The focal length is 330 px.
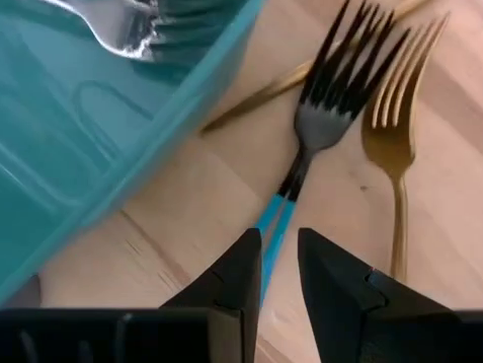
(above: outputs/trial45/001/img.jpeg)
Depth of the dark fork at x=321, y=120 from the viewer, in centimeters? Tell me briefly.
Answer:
Roughly 13.6 cm.
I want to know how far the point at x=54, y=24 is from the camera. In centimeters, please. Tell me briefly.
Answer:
Approximately 13.9 cm.
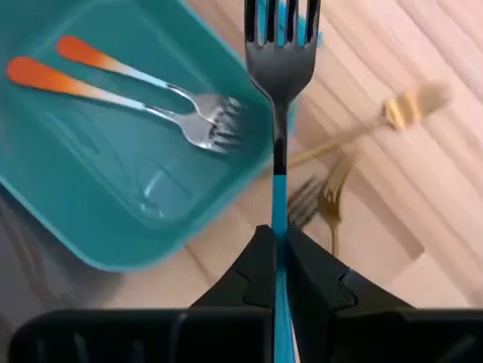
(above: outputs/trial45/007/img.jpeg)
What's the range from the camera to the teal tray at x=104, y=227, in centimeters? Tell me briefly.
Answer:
20.9 cm or so.
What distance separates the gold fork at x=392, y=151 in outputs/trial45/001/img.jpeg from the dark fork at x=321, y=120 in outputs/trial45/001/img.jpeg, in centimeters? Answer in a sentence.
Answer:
The distance is about 3.3 cm.
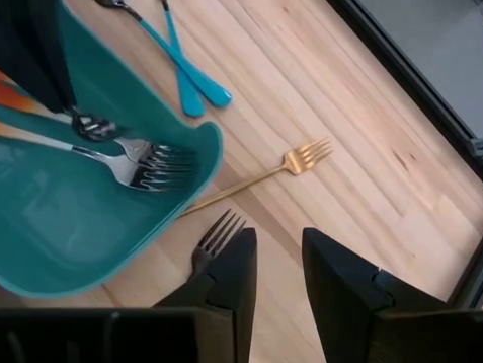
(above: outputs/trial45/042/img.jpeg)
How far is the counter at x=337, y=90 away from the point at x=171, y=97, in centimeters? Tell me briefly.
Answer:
About 18.6 cm, straight-line.
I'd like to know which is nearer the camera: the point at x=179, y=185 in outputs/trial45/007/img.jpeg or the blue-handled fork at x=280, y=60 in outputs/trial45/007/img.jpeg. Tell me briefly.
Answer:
The blue-handled fork at x=280, y=60 in outputs/trial45/007/img.jpeg, I think.
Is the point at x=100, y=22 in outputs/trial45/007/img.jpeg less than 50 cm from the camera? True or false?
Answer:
True.
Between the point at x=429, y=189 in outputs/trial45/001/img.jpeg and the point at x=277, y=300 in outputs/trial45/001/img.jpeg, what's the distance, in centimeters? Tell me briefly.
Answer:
About 8.2 cm.
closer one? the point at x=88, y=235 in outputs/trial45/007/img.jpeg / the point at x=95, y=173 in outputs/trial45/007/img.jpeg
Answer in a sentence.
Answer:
That's the point at x=88, y=235 in outputs/trial45/007/img.jpeg.
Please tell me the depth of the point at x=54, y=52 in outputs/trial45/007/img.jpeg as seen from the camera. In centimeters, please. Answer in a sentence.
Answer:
Its depth is about 25.3 cm.
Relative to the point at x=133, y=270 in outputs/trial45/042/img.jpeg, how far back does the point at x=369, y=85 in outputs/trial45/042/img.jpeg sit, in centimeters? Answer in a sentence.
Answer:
My estimate is 13.6 cm.
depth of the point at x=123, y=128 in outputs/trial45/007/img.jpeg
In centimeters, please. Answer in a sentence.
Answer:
I'd say 24.8 cm.
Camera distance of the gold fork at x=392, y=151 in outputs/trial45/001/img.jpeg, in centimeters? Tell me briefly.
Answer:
About 13.6 cm.
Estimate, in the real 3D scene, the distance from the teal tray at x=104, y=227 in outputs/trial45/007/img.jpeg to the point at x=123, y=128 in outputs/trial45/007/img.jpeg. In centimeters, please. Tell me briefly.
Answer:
7.9 cm or so.
